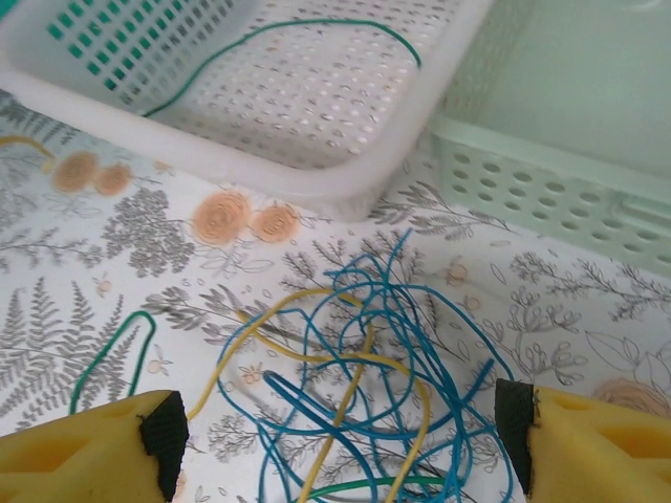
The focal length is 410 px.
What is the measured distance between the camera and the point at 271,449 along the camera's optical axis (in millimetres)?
214

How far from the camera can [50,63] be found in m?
0.258

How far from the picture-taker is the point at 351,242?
25.5 centimetres

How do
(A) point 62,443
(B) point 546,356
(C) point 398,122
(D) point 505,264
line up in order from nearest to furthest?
1. (A) point 62,443
2. (C) point 398,122
3. (B) point 546,356
4. (D) point 505,264

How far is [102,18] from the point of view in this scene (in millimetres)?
274

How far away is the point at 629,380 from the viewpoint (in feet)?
0.642

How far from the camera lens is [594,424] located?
2.78 inches

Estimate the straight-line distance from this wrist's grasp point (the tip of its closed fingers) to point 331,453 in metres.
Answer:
0.134

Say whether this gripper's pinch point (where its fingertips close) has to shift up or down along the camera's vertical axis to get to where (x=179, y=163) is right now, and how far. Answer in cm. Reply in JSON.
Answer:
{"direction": "up", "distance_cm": 7.2}

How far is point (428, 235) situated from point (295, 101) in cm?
14.7

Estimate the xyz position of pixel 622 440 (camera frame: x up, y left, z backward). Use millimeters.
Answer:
(-34, -50, -72)

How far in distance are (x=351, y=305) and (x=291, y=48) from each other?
22.1 centimetres

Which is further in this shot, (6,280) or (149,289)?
(6,280)

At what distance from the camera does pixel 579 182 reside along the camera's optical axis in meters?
0.164

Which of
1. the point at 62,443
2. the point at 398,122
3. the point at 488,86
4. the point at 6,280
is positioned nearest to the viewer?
the point at 62,443

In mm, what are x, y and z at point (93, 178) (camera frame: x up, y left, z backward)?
(58, 194, -322)

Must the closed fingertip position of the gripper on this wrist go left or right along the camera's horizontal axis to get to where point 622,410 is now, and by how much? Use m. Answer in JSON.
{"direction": "right", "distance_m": 0.051}

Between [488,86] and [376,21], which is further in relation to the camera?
[376,21]

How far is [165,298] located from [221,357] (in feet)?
0.196

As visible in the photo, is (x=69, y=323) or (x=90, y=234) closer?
(x=69, y=323)

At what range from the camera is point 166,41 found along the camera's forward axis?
0.313 m

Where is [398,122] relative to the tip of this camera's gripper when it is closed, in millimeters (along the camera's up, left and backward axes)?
(84, -21, -60)

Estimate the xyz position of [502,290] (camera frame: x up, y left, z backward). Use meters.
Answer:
(-0.022, -0.090, -0.225)

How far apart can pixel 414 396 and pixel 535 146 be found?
5.25 inches

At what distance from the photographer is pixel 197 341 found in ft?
0.816

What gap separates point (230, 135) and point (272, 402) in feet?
0.630

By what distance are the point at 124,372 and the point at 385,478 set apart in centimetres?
16.8
